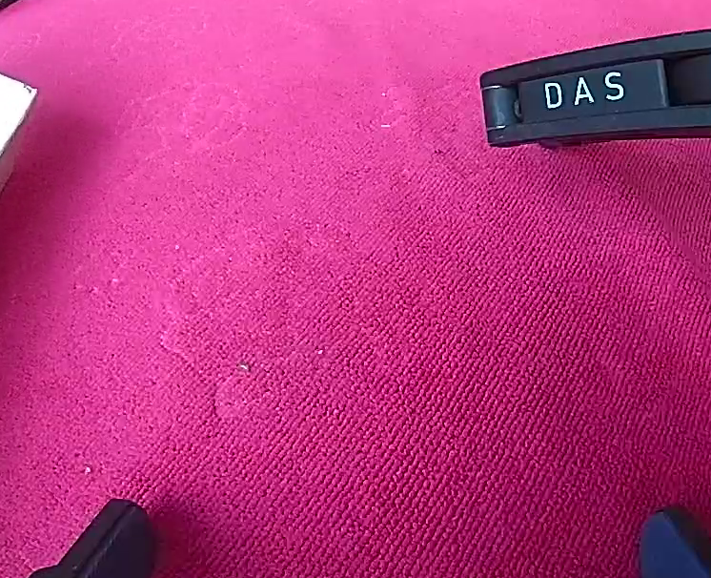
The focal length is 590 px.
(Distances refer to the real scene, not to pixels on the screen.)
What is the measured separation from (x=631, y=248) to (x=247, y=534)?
0.423ft

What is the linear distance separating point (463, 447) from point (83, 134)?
0.192 metres

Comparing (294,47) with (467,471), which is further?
(294,47)

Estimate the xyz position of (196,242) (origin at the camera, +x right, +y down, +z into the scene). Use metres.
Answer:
(-0.046, -0.014, 0.166)

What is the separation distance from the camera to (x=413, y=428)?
124 millimetres

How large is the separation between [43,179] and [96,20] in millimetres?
169

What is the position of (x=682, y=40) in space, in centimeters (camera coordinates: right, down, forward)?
(6.0, -4.9, 9.1)

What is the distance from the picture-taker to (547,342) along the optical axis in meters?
0.137

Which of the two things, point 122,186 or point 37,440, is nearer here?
point 37,440

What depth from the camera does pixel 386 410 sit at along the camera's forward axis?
0.127 m

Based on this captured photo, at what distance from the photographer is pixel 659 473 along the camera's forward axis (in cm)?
11.2

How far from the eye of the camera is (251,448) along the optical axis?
0.122 meters

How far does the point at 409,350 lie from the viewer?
138 mm

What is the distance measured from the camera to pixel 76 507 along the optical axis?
0.114 meters

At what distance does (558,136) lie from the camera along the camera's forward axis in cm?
12.3

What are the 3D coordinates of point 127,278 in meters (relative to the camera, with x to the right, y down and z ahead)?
(-0.065, -0.004, 0.159)

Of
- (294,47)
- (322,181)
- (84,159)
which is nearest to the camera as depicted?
(322,181)

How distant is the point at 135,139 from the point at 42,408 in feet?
0.378

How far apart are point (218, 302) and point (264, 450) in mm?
45

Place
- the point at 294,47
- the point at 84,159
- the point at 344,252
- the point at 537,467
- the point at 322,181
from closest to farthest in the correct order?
the point at 537,467 → the point at 344,252 → the point at 322,181 → the point at 84,159 → the point at 294,47

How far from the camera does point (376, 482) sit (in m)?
0.116

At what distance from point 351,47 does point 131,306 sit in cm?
15.8

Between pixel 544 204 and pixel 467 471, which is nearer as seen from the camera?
pixel 467 471
